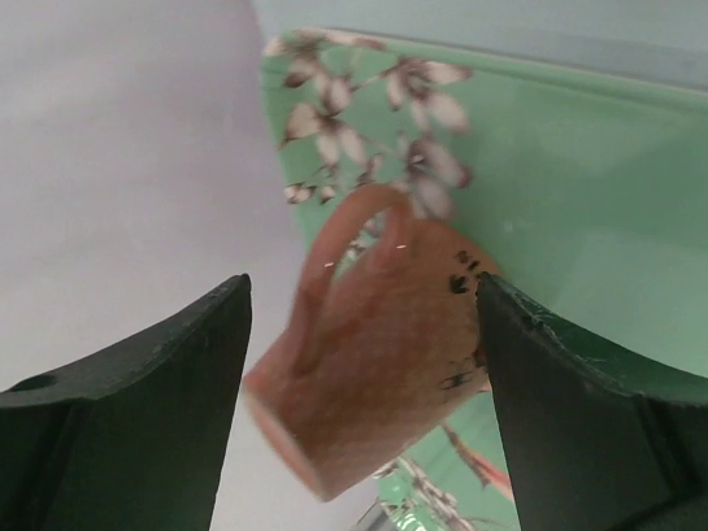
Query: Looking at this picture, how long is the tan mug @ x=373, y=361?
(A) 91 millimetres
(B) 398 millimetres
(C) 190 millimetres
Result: A
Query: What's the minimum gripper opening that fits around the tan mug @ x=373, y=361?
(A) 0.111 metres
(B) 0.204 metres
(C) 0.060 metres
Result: C
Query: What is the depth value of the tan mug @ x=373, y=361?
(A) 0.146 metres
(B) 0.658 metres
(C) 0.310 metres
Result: A
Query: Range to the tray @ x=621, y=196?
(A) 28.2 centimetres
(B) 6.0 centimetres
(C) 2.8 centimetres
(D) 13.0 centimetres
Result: D
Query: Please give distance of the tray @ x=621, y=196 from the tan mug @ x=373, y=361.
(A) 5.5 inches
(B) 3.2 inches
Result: B
